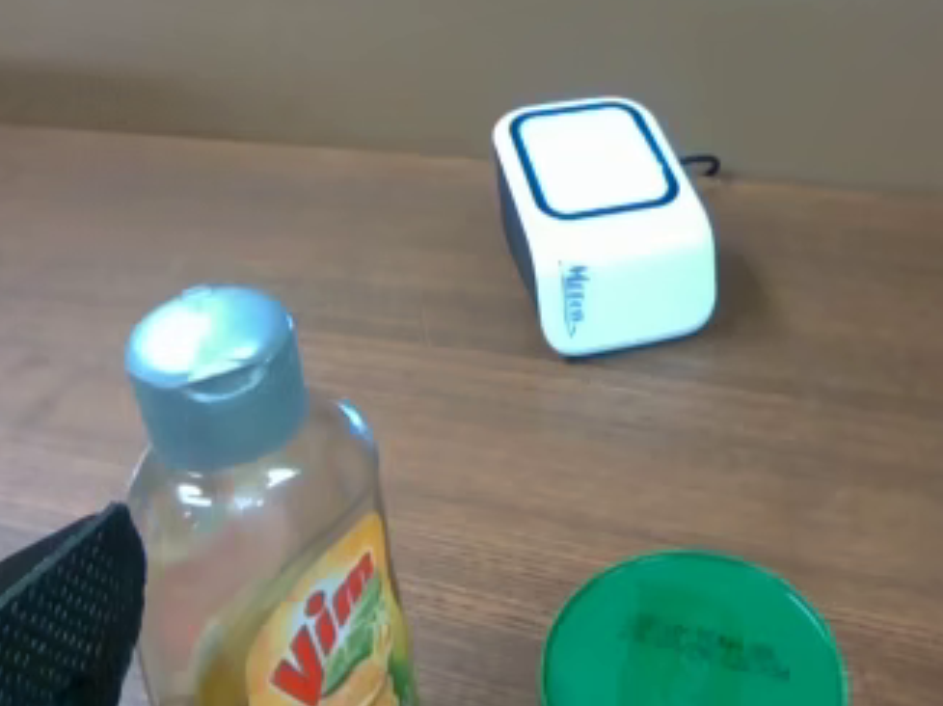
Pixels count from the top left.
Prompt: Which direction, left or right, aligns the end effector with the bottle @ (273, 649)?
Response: left

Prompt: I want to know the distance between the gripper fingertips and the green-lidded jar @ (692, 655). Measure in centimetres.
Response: Looks like 12.6 centimetres.

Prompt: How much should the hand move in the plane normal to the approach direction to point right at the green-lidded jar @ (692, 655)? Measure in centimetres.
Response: It's 2.1 centimetres right and 10.0 centimetres down.

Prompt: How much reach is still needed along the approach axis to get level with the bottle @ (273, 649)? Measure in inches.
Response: It's 2.6 inches.

